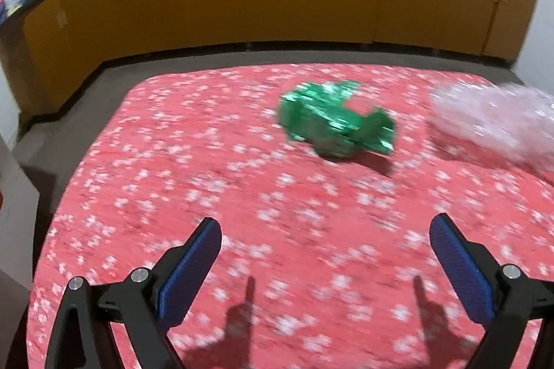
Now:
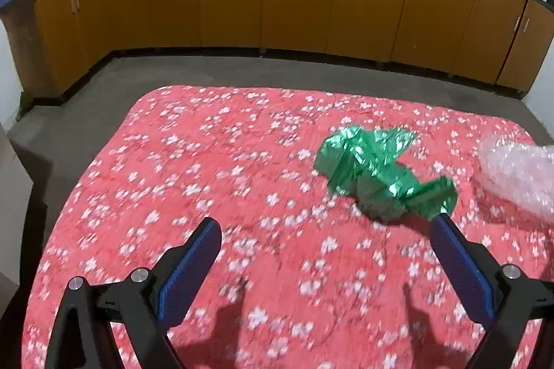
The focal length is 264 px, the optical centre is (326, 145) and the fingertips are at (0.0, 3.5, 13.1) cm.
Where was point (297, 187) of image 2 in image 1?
[261, 137]
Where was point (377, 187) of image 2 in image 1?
[323, 126]
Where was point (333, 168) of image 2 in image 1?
[289, 118]
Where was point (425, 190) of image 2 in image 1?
[364, 123]
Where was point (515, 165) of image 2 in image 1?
[469, 105]
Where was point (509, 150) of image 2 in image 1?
[462, 92]
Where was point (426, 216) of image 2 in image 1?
[373, 150]
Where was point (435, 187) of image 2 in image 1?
[374, 119]
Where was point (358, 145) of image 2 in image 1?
[307, 95]
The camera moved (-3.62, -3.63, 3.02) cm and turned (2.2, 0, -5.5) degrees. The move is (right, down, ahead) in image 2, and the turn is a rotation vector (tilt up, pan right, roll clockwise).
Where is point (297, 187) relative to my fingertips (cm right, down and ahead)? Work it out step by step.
Match in image 1: (261, 137)
Lens distortion: small
With the camera's turn undone = (261, 137) rotated by (-2.2, 0, 5.5) degrees = (262, 141)
Parallax in y = 141 − 187 = -46 px
Pixels from centre = 141 − 145 = -4 px
Depth = (focal length × move down − pixels from centre × move ahead) / parallax = (264 × (-3.63) − (-4) × 3.02) / (-46) = (-958.32 − (-12.08)) / (-46) = -946.24 / (-46) = 20.6 cm
Right of the camera = (x − centre x) × depth / focal length = (297 − 326) × 20.6 / 264 = -2.3 cm
Down from the camera = (y − centre y) × depth / focal length = (187 − 145) × 20.6 / 264 = 3.3 cm
From the fingertips = (right, down, depth) − fingertips = (-2.3, 3.3, 20.6) − (0.0, 3.5, 13.1) = (-2.3, -0.2, 7.5) cm
Between the fingers? no
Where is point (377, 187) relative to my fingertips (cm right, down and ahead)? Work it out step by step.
Match in image 1: (323, 126)
Lens distortion: small
With the camera's turn undone = (323, 126) rotated by (-2.2, 0, 5.5) degrees = (324, 136)
Parallax in x = 324 − 377 = -53 px
Pixels from centre = 324 − 326 = -2 px
Depth = (focal length × move right − pixels from centre × move ahead) / parallax = (264 × (-3.62) − (-2) × 3.02) / (-53) = (-955.68 − (-6.04)) / (-53) = -949.64 / (-53) = 17.9 cm
Right of the camera ≈ 3.6 cm
Down from the camera ≈ 2.9 cm
From the fingertips = (right, down, depth) − fingertips = (3.6, 2.9, 17.9) − (0.0, 3.5, 13.1) = (3.6, -0.6, 4.8) cm
Between the fingers? no
